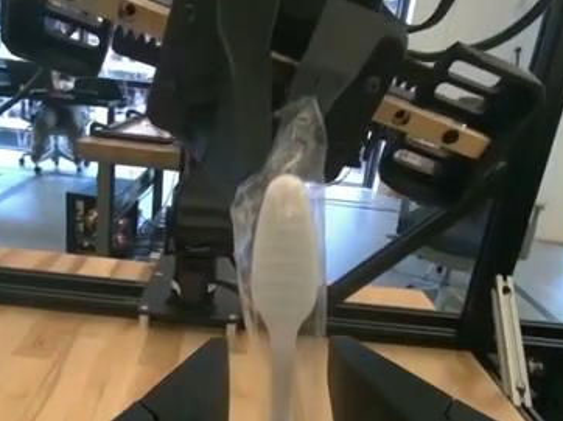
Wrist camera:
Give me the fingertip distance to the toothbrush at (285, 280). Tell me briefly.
The toothbrush at (285, 280) is located 0.018 meters from the end effector's fingertips.

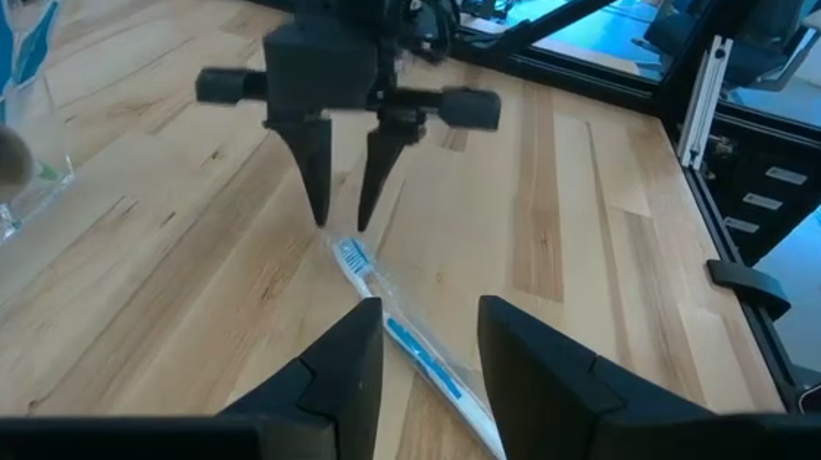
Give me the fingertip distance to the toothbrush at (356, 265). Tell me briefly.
The toothbrush at (356, 265) is located 0.202 meters from the end effector's fingertips.

